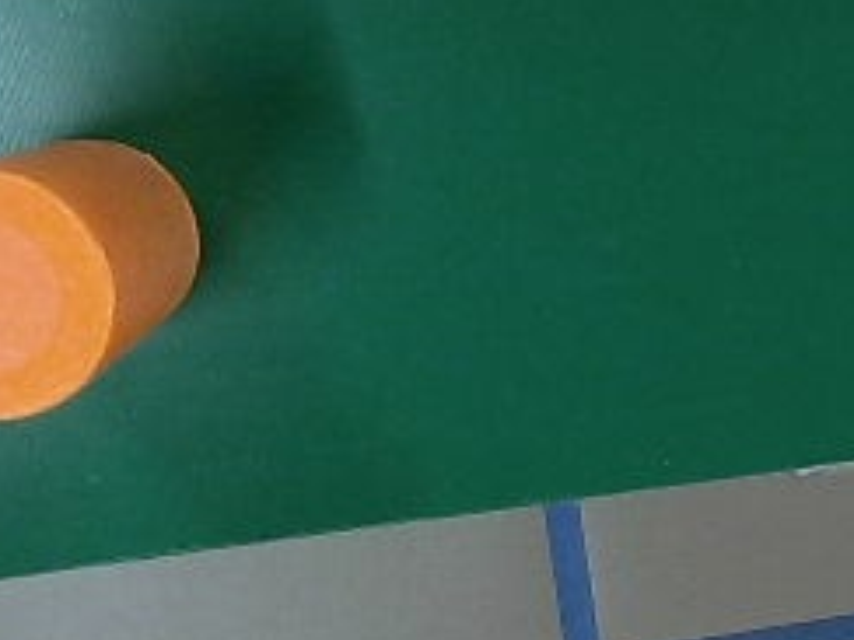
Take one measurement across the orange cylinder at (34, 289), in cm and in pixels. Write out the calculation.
True span: about 4.4 cm
Opposite edges: (1, 157), (62, 401)
Span in pixels = sqrt((62 - 1)^2 + (401 - 157)^2) = 252 px
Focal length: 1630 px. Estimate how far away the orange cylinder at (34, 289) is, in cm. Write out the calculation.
Distance from the camera = focal length * true span / span in pixels = 1630 * 4.4 / 252 = 28.5 cm
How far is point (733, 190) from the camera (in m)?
0.364
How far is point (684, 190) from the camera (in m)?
0.364
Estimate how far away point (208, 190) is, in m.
0.358
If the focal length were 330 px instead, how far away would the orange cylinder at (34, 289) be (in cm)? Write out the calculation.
Distance from the camera = focal length * true span / span in pixels = 330 * 4.4 / 252 = 5.8 cm
